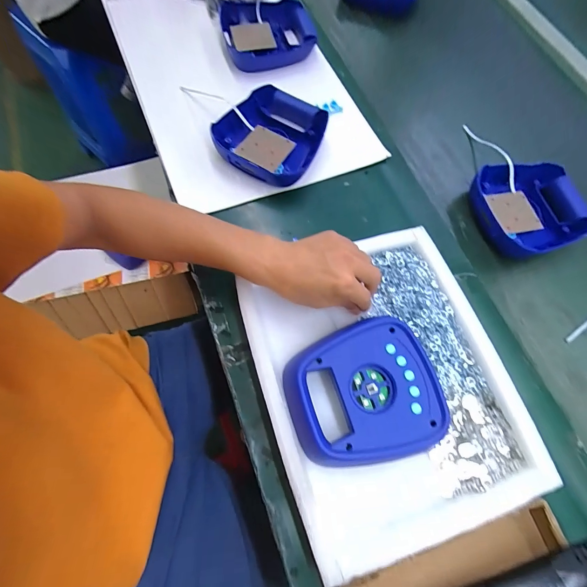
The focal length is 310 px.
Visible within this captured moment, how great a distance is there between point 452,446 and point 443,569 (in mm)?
129

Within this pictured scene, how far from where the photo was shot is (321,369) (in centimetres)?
36.9

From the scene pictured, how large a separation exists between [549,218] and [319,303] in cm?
45.7

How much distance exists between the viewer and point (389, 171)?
0.532 metres

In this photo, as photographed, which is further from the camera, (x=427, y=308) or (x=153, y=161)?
(x=153, y=161)

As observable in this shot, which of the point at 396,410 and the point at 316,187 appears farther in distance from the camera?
the point at 316,187

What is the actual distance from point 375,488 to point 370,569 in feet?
0.243

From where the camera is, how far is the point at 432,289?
0.431 meters

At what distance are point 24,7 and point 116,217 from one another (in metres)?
0.885

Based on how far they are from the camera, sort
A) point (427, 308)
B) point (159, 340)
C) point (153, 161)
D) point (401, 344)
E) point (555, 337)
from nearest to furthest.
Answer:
point (401, 344) < point (427, 308) < point (555, 337) < point (159, 340) < point (153, 161)

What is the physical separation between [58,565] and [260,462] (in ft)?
0.666

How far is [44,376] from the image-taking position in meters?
0.308

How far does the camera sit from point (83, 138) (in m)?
1.241

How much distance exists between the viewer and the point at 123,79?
111.5 cm

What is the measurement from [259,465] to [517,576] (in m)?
0.293

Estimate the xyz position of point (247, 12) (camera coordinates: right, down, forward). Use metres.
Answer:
(-0.097, -0.589, 0.646)

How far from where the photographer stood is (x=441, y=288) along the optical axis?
0.434 metres

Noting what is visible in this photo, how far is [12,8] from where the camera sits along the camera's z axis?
0.856 meters

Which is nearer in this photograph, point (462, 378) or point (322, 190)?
point (462, 378)

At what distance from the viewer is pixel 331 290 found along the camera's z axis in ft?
1.174

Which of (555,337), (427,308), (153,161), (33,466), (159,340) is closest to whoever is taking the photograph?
(33,466)

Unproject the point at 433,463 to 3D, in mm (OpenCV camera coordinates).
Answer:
(167, 204, 374)

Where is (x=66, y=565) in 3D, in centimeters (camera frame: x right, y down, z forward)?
(-21.3, 25.5, 29.3)
